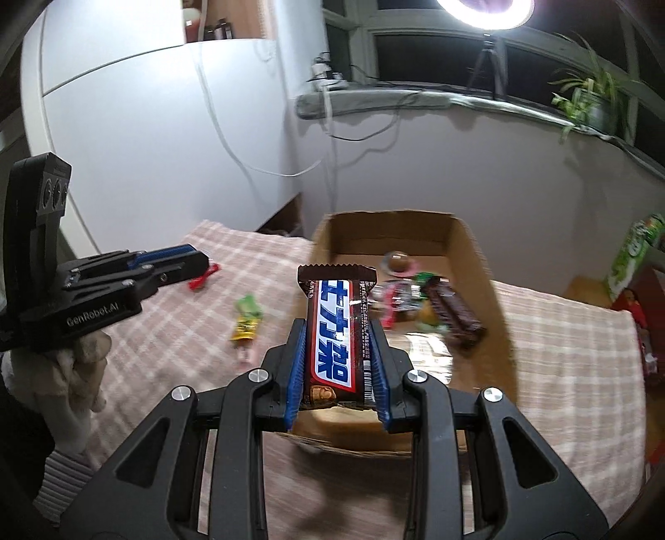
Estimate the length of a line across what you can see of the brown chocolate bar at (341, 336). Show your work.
Physical span ≈ 2.7 cm
Opposite edges: (306, 337), (369, 336)
Span in pixels = √((369 − 306)² + (337 − 336)²) = 63 px
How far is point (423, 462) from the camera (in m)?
0.04
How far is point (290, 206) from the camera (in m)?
0.87
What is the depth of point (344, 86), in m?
0.71
